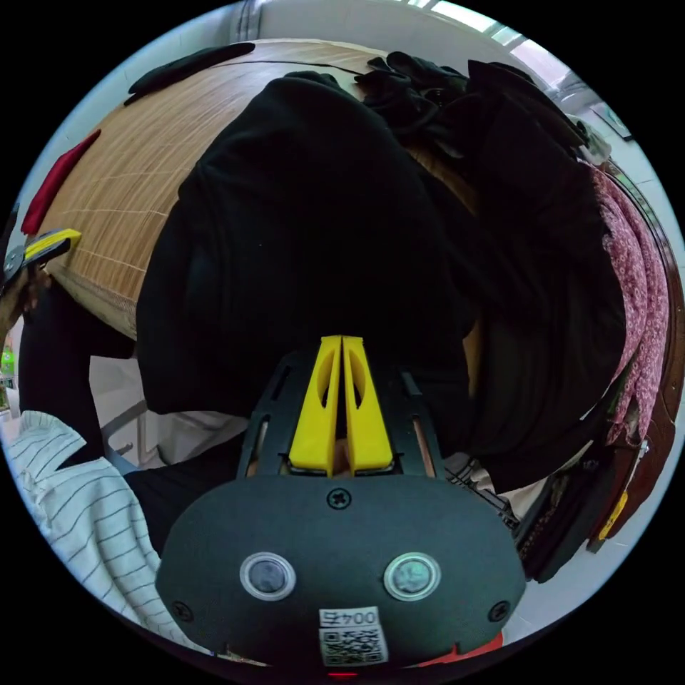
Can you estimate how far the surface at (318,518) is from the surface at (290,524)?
0.8 cm
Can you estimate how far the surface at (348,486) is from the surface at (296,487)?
1.5 cm
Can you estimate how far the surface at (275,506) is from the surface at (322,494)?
1.4 cm
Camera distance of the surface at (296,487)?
4.8 cm
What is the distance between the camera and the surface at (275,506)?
4.3 cm
